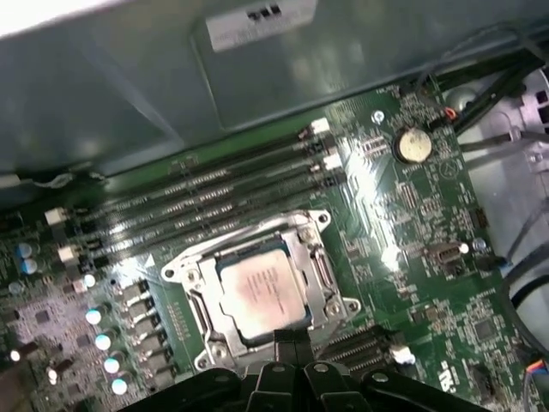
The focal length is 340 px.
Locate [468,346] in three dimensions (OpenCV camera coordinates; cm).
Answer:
(12.2, 8.5, 20.9)

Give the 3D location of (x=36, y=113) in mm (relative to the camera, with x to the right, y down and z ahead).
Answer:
(-69, -28, 99)

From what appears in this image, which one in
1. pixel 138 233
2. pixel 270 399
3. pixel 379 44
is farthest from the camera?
pixel 138 233

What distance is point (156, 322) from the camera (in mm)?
192

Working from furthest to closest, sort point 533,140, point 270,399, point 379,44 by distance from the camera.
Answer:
point 533,140 → point 379,44 → point 270,399

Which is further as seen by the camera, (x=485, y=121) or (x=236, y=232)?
(x=485, y=121)

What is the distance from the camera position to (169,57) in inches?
3.62

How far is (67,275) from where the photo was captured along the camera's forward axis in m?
0.174

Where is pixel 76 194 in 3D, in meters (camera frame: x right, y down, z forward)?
(-0.110, -0.009, 0.190)

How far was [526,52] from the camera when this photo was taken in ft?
0.724

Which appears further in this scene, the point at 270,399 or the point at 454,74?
the point at 454,74

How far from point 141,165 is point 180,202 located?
0.101ft

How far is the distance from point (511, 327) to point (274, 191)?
173 millimetres

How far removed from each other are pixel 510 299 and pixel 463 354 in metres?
0.049

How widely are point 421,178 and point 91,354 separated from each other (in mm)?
219

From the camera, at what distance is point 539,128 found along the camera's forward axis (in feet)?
0.725

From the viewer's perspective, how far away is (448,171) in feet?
0.683

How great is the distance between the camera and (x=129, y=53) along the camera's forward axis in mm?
83

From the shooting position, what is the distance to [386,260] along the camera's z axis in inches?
8.07

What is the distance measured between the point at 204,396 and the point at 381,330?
0.448ft

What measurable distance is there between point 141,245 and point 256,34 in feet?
0.456

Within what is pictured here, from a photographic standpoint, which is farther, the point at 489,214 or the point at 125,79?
the point at 489,214

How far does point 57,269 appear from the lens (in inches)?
7.49
